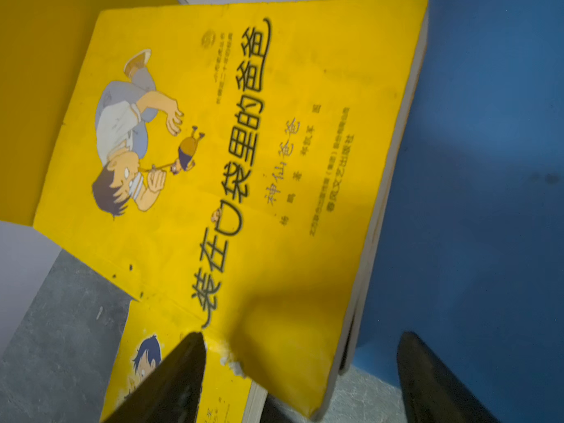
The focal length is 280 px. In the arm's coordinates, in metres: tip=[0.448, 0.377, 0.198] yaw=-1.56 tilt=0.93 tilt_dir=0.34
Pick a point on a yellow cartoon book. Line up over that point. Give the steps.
Yellow cartoon book: pixel (215, 193)
Where the gripper would land: (297, 347)
Error right in the image ≈ -0.034 m
Error up in the image ≈ 0.056 m
Image right, in the arm's axes = (cos(yaw), sin(yaw)) = (cos(-1.56), sin(-1.56)) = (0.011, -1.000)
Image up, in the arm's axes = (-sin(yaw), cos(yaw)) = (1.000, 0.011)
Move = error right × image right + error up × image up = -0.034 × (0.011, -1.000) + 0.056 × (1.000, 0.011) = (0.056, 0.035) m
New position = tip + move = (0.448, 0.377) + (0.056, 0.035) = (0.504, 0.412) m
Distance to move = √(0.056² + 0.035²) = 0.066 m
Lined up before moving (within 0.02 m)? 0.066 ≥ 0.02, so no
